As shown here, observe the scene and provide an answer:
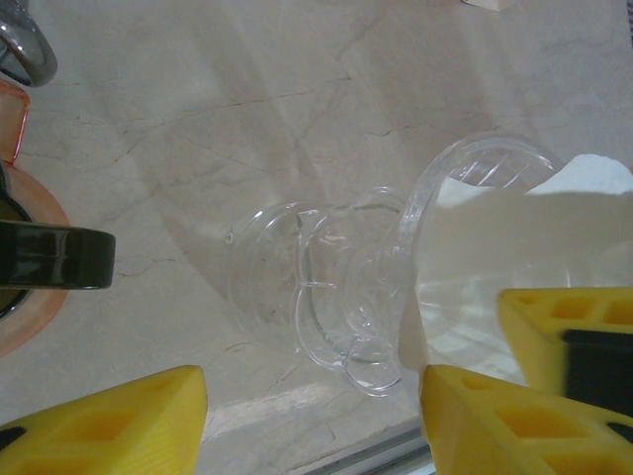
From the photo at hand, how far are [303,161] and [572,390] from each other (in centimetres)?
22.0

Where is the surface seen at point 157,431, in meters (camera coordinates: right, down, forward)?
(-0.026, 0.033, 0.066)

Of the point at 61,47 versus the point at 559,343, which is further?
the point at 61,47

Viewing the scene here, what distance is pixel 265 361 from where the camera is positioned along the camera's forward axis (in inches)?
10.23

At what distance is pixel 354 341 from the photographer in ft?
0.957

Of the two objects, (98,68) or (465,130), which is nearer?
(98,68)

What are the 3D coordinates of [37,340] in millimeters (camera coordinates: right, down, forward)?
(-145, 54, 203)

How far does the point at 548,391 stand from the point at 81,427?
115 millimetres

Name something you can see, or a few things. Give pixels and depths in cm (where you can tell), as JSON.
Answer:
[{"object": "worktop", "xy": [248, 119], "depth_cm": 26.7}, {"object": "clear dripper", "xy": [326, 298]}]

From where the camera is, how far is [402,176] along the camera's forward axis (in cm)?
32.5

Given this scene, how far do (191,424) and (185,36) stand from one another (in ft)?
0.810

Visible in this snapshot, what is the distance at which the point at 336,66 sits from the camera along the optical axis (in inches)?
11.93

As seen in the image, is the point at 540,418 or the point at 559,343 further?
the point at 559,343

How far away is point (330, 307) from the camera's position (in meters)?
0.285

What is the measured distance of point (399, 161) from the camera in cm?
32.5

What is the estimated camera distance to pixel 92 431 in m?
0.070

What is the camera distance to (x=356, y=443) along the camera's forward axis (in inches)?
11.30
